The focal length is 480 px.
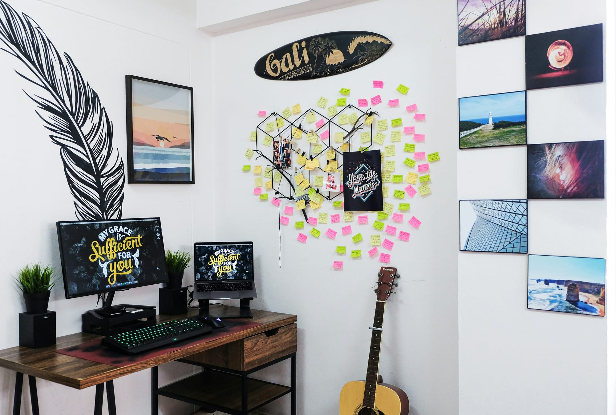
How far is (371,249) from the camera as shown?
2613mm

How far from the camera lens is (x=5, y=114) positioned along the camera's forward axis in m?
2.18

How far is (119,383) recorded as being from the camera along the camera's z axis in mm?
2625

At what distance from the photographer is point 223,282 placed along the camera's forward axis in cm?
280

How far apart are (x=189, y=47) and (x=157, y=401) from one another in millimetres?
2194

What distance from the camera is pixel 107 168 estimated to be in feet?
8.50

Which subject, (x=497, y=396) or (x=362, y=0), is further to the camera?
(x=362, y=0)

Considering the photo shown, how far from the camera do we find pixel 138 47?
2.75m

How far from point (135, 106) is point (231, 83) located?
69cm

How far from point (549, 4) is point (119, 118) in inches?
85.5

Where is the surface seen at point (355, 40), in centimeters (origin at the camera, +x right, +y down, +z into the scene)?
(26, -92, 265)

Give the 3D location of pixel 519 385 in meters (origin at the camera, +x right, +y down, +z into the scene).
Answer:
(0.87, 0.73, 1.97)

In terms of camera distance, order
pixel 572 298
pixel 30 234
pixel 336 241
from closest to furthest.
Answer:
pixel 572 298 < pixel 30 234 < pixel 336 241

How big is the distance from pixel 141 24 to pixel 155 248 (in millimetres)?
1301

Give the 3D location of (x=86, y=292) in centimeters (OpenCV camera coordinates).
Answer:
(-105, 40, 226)

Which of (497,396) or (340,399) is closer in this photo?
(497,396)

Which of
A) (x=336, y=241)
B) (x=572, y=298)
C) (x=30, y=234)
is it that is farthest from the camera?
(x=336, y=241)

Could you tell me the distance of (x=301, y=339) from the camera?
2871mm

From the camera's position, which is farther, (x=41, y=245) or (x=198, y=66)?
(x=198, y=66)

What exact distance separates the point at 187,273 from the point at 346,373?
1.16 metres

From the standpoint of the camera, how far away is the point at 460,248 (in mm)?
2111

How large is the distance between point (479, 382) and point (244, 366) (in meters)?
1.12

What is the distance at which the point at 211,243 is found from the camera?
281 cm
